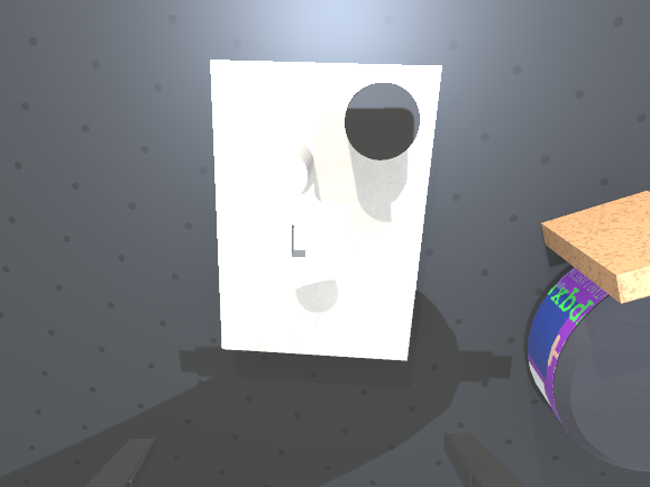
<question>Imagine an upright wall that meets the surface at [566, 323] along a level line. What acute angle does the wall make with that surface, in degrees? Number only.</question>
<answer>0</answer>
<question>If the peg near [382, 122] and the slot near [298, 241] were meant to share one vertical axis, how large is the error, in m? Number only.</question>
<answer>0.05</answer>
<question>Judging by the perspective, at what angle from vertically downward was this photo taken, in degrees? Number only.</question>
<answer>18</answer>
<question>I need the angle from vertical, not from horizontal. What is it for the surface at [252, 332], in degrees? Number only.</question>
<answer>90</answer>
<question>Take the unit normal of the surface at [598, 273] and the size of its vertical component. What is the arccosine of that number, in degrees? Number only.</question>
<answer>90</answer>
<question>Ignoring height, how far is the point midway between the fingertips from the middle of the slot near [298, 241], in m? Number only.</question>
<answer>0.05</answer>
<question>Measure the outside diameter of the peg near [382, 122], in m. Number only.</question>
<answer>0.02</answer>
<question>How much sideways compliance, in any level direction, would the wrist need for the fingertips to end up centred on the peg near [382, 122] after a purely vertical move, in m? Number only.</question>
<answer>0.09</answer>
